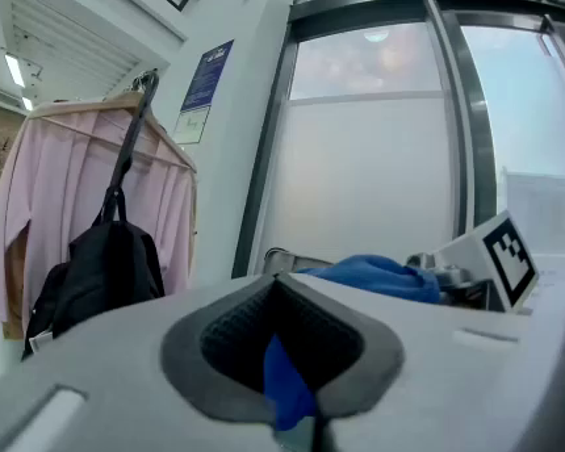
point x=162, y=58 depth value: 45.4 in
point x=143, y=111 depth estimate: 12.7 in
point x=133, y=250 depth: 12.2 in
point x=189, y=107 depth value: 35.8 in
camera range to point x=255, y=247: 42.6 in
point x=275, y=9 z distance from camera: 31.4 in
